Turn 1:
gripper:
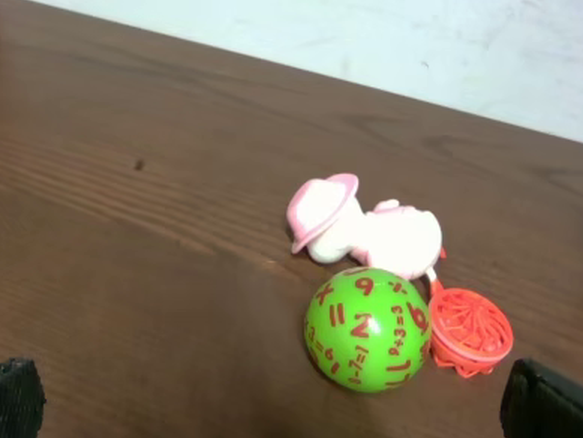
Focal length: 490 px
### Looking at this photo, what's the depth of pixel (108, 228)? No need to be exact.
33 cm.

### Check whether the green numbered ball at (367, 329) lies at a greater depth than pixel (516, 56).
No

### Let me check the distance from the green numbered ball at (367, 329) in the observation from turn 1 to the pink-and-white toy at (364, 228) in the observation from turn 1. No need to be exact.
The distance is about 11 cm.

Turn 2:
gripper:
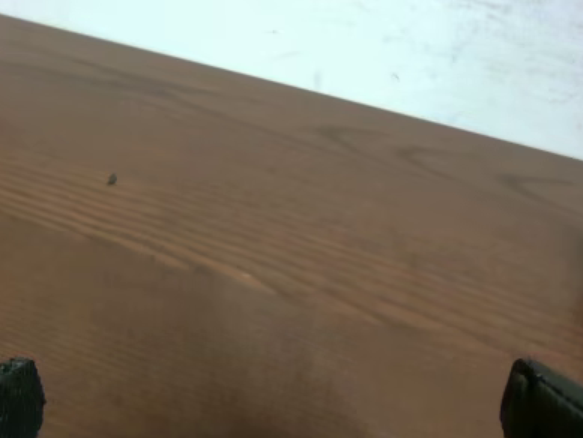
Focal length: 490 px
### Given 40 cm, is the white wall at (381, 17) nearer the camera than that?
No

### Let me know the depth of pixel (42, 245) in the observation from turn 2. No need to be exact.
That's 32 cm.

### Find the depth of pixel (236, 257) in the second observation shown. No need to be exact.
Somewhere near 35 cm.

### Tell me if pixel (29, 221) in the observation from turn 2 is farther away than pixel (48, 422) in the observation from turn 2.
Yes

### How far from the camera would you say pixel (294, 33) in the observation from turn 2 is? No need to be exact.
57 cm from the camera.

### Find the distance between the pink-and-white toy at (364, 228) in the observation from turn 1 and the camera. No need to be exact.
It's 33 cm away.

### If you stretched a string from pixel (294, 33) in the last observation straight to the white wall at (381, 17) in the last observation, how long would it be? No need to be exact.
~10 cm

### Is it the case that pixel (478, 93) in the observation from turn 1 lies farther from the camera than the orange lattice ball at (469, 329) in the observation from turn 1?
Yes

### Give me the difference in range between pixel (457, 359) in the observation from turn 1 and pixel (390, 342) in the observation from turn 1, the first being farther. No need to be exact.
Depth difference is 5 cm.

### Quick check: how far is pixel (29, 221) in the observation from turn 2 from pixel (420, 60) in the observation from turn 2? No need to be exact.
They're about 44 cm apart.

